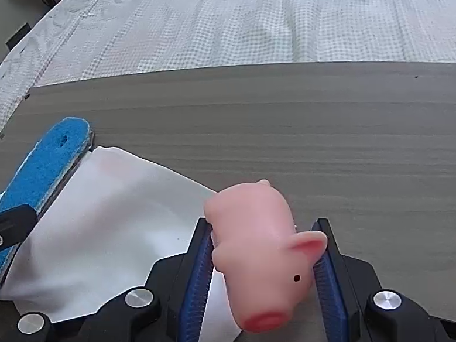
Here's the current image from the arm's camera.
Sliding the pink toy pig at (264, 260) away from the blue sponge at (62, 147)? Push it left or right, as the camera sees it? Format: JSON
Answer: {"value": "right"}
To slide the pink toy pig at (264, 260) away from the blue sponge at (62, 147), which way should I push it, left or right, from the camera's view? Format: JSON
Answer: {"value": "right"}
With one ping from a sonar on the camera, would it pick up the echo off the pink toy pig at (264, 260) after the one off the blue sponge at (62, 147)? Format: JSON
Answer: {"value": "no"}
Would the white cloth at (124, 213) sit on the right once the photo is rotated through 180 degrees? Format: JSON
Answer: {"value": "yes"}
